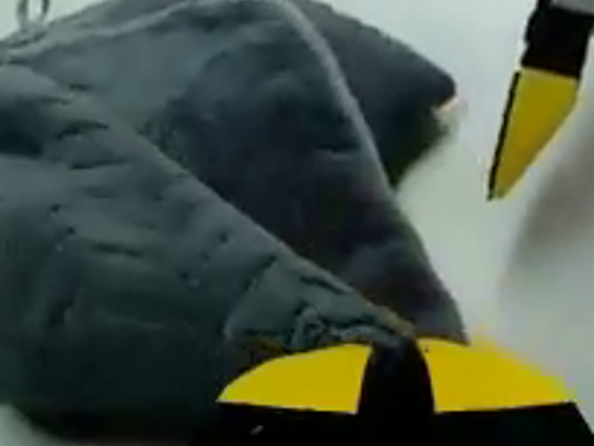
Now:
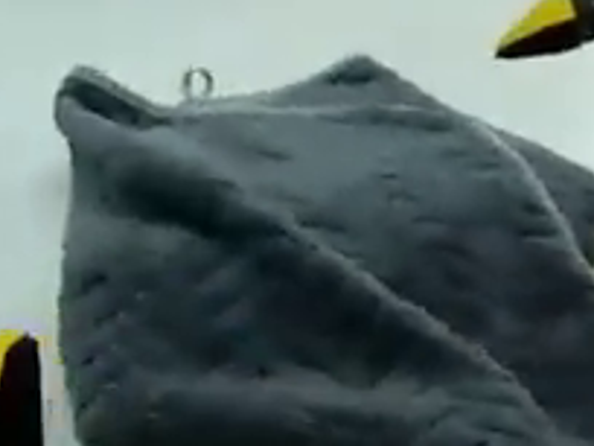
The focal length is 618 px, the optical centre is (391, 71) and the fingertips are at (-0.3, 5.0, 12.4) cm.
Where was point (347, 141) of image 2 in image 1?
[166, 56]
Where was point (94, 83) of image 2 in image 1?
out of view
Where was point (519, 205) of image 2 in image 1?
[317, 112]
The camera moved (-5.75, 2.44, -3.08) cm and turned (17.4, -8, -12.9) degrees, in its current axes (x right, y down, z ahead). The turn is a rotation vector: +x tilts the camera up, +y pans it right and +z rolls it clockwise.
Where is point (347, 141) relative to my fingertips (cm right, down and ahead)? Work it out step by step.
In image 1: (166, 56)
Lens distortion: too large to triangulate
Depth by eye ≈ 34.5 cm
Right of the camera = (x - centre x) · depth / focal length = (347 - 391) · 34.5 / 618 = -2.5 cm
Down from the camera = (y - centre y) · depth / focal length = (141 - 71) · 34.5 / 618 = 3.9 cm
From the fingertips = (right, down, depth) - fingertips = (-2.5, 3.9, 34.5) - (-0.3, 5.0, 12.4) = (-2.2, -1.1, 22.1) cm
Between the fingers? no
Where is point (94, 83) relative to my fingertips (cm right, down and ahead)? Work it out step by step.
In image 1: out of view, so can't triangulate
Depth by eye ≈ 32.9 cm
Right of the camera ≈ -17.2 cm
Down from the camera ≈ 0.7 cm
From the fingertips = (right, down, depth) - fingertips = (-17.2, 0.7, 32.9) - (-0.3, 5.0, 12.4) = (-16.9, -4.3, 20.5) cm
Between the fingers? no
